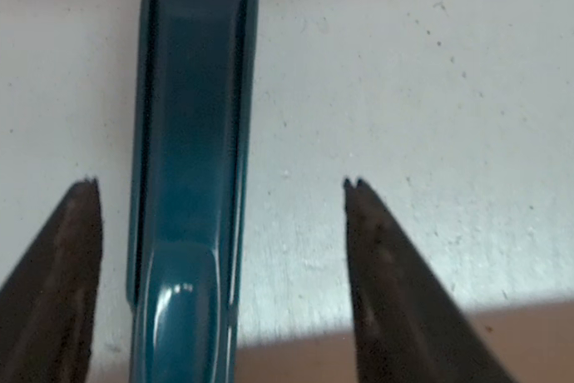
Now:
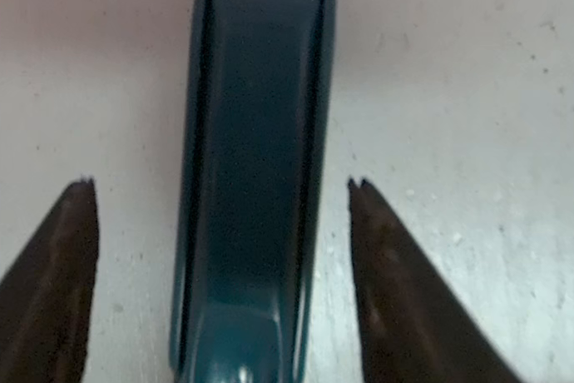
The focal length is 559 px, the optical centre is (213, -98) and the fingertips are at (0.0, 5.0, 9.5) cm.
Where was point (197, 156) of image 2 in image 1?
[147, 121]
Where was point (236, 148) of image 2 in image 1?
[179, 111]
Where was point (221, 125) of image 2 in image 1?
[166, 93]
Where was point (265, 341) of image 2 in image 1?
[205, 269]
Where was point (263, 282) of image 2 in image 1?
[203, 220]
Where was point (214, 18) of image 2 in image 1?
[158, 10]
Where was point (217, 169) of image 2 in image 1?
[163, 129]
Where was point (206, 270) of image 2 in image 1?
[156, 213]
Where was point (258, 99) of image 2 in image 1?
[195, 70]
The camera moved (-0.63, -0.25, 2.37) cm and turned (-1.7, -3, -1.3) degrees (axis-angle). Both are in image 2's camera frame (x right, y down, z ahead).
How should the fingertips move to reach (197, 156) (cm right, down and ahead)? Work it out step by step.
Match in image 1: (147, 121)
Lens distortion: small
Without the rotation = (147, 121) rotated by (1.7, 3, 1.3) degrees = (172, 100)
Shift in y = 100 − 156 = -56 px
Pixels from centre = 100 − (-98) = 198 px
Depth = (focal length × move down − pixels from centre × move ahead) / shift = (559 × (-0.25) − 198 × 2.37) / (-56) = (-139.75 − 469.26) / (-56) = -609.01 / (-56) = 10.9 cm
Right of the camera ≈ -0.3 cm
Down from the camera ≈ 4.6 cm
Offset = (right, down, depth) − fingertips = (-0.3, 4.6, 10.9) − (0.0, 5.0, 9.5) = (-0.3, -0.4, 1.4) cm
Between the fingers? maybe
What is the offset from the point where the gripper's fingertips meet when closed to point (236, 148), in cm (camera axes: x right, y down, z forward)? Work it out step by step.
Match in image 1: (179, 111)
Lens distortion: small
Without the rotation = (179, 111) rotated by (1.7, 3, 1.3) degrees = (204, 91)
Shift in y = 91 − 148 = -57 px
Pixels from centre = 91 − (-98) = 189 px
Depth = (focal length × move down − pixels from centre × move ahead) / shift = (559 × (-0.25) − 189 × 2.37) / (-57) = (-139.75 − 447.93) / (-57) = -587.68 / (-57) = 10.3 cm
Right of the camera ≈ 0.4 cm
Down from the camera ≈ 4.2 cm
Offset = (right, down, depth) − fingertips = (0.4, 4.2, 10.3) − (0.0, 5.0, 9.5) = (0.4, -0.8, 0.8) cm
Between the fingers? maybe
